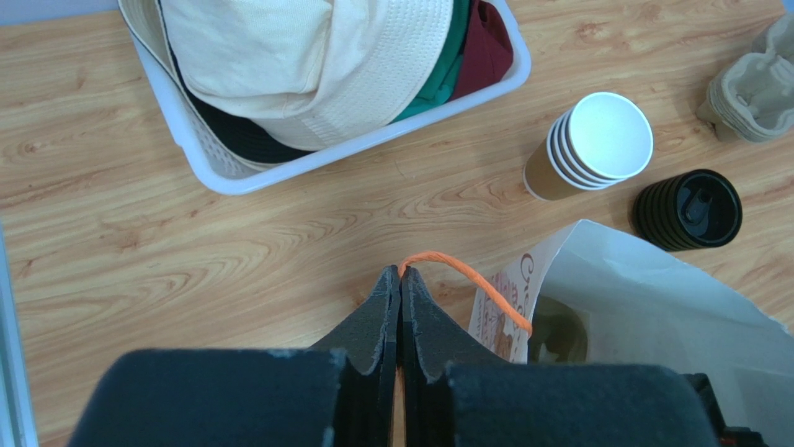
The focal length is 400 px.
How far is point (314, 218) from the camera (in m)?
0.454
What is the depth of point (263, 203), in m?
0.448
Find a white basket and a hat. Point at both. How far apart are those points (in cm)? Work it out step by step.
White basket: pixel (224, 174), depth ≈ 35.7 cm
Hat: pixel (307, 66), depth ≈ 31.7 cm
Offset in the image plane ≈ 11.6 cm
Depth offset = 35.7 − 31.7 = 4.0 cm
Distance = √(offset in the image plane² + depth offset²) = √(11.6² + 4.0²) = 12.3 cm
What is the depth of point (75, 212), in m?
0.417
